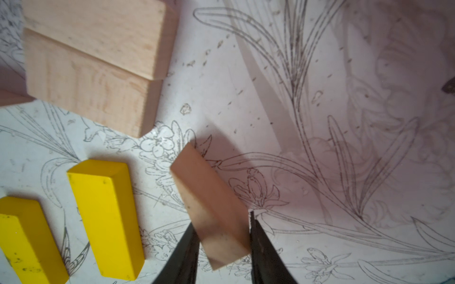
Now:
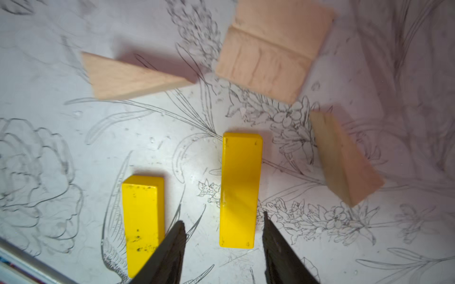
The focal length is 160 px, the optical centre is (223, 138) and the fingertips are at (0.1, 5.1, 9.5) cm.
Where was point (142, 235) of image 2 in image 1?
[22, 258]
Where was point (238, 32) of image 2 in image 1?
[36, 38]
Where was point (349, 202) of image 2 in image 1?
[211, 265]
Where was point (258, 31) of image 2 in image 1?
[62, 38]
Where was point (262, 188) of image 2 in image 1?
[146, 219]
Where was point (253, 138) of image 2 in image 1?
[100, 176]
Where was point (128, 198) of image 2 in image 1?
out of view
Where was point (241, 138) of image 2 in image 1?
[86, 175]
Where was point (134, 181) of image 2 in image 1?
[4, 206]
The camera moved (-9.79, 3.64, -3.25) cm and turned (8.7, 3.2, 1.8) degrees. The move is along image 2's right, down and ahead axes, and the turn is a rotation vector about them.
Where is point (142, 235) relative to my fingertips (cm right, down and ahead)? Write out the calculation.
In image 1: (22, 258)
Lens distortion: small
Without the rotation = (22, 258) rotated by (-8.7, -3.2, -1.8) degrees = (-33, 323)
Disparity in x = -33 − 142 = -175 px
Pixels from centre = -33 − 223 = -256 px
Depth = (focal length × move right − pixels from centre × move ahead) ÷ disparity = (160 × (-9.79) − (-256) × (-3.25)) ÷ (-175) = (-1566.4 − 832) ÷ (-175) = -2398.4 ÷ (-175) = 13.7 cm
Right of the camera ≈ -6.9 cm
Down from the camera ≈ 7.8 cm
Offset = (right, down, depth) − fingertips = (-6.9, 7.8, 13.7) − (0.1, 5.1, 9.5) = (-7.0, 2.7, 4.2) cm
Is that point where the fingertips would close? no
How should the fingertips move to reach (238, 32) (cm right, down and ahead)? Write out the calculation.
In image 1: (36, 38)
Lens distortion: small
Without the rotation = (36, 38) rotated by (-8.7, -3.2, -1.8) degrees = (27, 69)
Disparity in x = 27 − 238 = -211 px
Pixels from centre = 27 − 223 = -196 px
Depth = (focal length × move right − pixels from centre × move ahead) ÷ disparity = (160 × (-9.79) − (-196) × (-3.25)) ÷ (-211) = (-1566.4 − 637) ÷ (-211) = -2203.4 ÷ (-211) = 10.4 cm
Right of the camera ≈ 0.9 cm
Down from the camera ≈ -6.4 cm
Offset = (right, down, depth) − fingertips = (0.9, -6.4, 10.4) − (0.1, 5.1, 9.5) = (0.8, -11.5, 0.9) cm
Is that point where the fingertips would close? no
